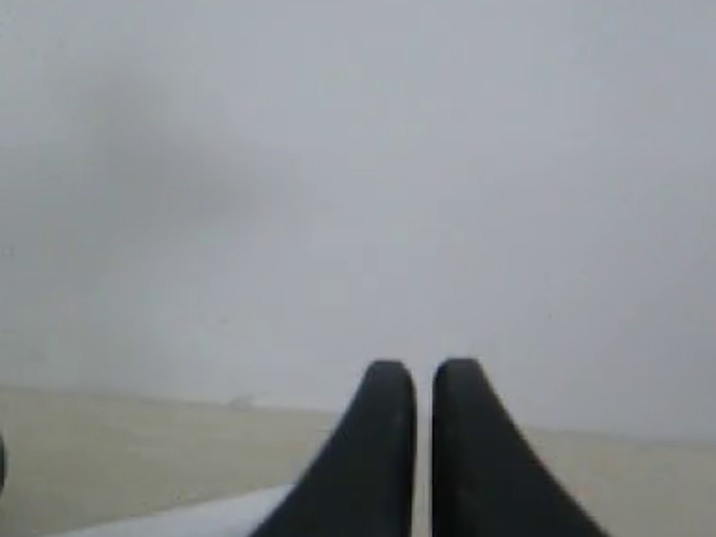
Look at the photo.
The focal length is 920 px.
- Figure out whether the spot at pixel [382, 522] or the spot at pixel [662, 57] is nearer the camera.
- the spot at pixel [382, 522]
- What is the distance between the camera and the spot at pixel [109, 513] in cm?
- 58.6 cm
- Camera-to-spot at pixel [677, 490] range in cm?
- 60.2 cm
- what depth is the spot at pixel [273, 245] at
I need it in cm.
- 64.4 cm
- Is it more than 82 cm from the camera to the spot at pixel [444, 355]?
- no
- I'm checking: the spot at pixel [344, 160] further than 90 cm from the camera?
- no
